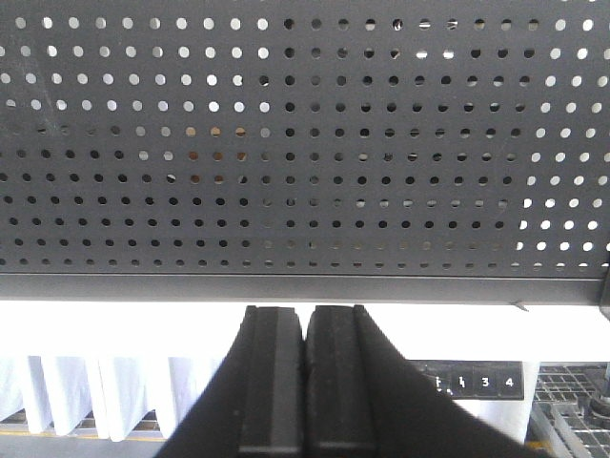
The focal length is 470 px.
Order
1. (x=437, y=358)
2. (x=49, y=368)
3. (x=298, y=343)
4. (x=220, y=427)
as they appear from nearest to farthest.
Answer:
(x=220, y=427)
(x=298, y=343)
(x=437, y=358)
(x=49, y=368)

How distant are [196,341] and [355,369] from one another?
265 mm

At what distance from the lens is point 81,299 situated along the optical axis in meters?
0.354

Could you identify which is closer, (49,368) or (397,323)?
(397,323)

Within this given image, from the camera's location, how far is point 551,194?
0.316 metres

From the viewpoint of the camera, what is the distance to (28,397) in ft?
4.006

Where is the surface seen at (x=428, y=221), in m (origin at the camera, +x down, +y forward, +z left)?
(0.004, 0.329, -0.086)

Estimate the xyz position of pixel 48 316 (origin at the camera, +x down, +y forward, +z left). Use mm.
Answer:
(72, 347, 185)

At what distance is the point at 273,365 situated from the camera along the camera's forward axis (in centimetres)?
8.6

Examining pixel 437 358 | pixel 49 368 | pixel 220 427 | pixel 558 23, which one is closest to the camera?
pixel 220 427

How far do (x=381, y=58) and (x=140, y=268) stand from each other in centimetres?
21.8

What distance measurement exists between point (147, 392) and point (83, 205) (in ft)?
3.553

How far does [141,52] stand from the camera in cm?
28.6

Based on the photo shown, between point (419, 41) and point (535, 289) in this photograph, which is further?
point (535, 289)

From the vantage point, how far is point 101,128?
30.3 cm

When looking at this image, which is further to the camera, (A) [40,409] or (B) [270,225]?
(A) [40,409]

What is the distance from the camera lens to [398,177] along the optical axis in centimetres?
31.3

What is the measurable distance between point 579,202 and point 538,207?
2.6 centimetres

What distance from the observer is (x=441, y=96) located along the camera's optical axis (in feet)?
0.961

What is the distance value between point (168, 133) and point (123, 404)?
1.114 metres

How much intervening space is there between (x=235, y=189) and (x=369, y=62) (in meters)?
0.117

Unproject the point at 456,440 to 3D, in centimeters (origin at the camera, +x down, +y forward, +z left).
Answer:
(3.0, 6.5, -2.0)

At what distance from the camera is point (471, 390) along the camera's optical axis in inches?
13.02
